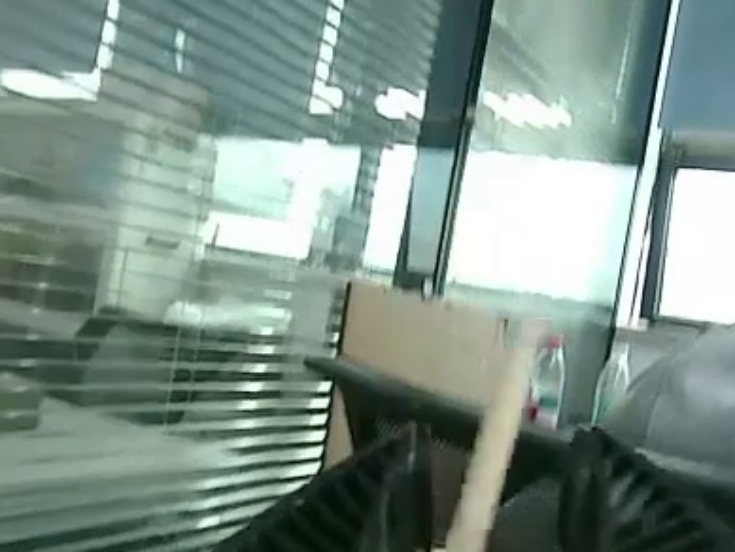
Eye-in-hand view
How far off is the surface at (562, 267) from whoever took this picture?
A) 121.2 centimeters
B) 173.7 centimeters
B)
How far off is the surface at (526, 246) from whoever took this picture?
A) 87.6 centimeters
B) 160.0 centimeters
B)
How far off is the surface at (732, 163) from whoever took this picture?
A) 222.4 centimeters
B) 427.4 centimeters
A)
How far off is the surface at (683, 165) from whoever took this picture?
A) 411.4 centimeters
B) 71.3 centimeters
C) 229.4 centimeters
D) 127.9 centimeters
C)
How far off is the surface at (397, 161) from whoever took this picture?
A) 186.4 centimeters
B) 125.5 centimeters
B)
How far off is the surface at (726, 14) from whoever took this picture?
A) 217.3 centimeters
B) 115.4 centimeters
A)
